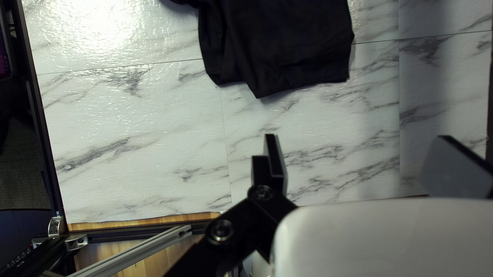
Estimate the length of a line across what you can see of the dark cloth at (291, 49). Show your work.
Actual size ~ 24.7 cm
Endpoints: (200, 49), (350, 49)
Size in the image = 350 - 200 = 150 px
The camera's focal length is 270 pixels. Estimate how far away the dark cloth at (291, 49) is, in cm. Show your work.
Distance = focal length * actual size / size in the image = 270 * 24.7 / 150 = 44.5 cm
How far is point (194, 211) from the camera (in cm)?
49.6
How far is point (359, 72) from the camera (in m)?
0.460
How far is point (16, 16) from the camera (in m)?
0.443
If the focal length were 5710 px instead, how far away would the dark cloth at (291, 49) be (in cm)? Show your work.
Distance = focal length * actual size / size in the image = 5710 * 24.7 / 150 = 940.2 cm
